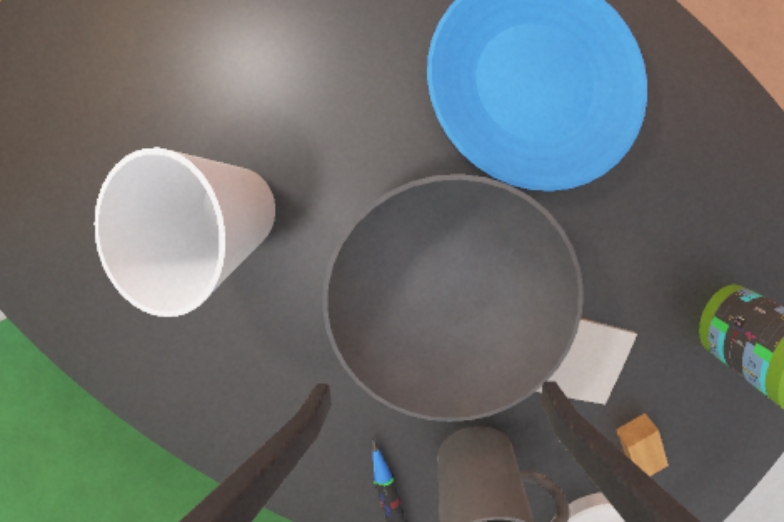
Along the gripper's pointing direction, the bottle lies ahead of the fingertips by 0.057m.
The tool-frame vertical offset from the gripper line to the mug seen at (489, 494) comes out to 0.121m down.
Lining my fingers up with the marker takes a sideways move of 0.037m left.
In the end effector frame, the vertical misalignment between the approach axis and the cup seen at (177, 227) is 0.053m up.
